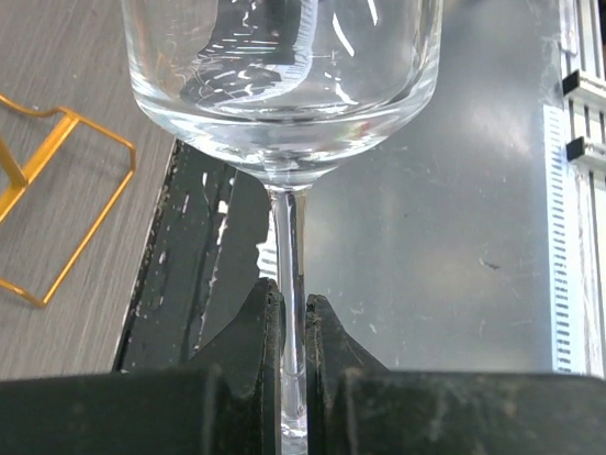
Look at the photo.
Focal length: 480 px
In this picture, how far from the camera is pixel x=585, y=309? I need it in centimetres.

Pixel x=585, y=309 sits about 58.6 centimetres away.

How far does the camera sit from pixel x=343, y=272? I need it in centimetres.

Estimated at 49.1 centimetres.

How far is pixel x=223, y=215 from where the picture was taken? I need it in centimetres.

47.0 centimetres from the camera.

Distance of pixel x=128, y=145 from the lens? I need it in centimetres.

Estimated at 42.0 centimetres.

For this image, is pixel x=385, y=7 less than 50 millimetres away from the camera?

No.

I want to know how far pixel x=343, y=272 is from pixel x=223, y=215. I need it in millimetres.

The distance is about 135 millimetres.

